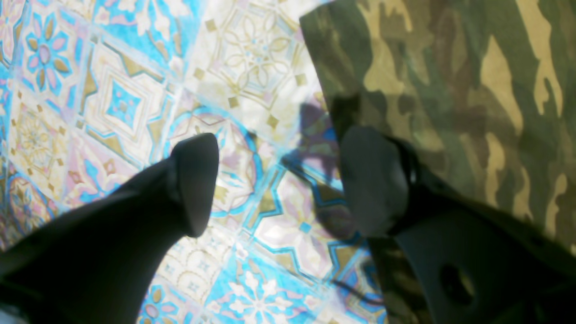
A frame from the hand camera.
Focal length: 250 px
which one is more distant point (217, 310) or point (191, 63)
Point (217, 310).
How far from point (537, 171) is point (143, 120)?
About 11.0 inches.
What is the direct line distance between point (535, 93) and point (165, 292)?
About 13.1 inches.
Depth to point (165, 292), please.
About 9.8 inches.
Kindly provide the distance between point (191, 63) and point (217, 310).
About 8.8 inches.
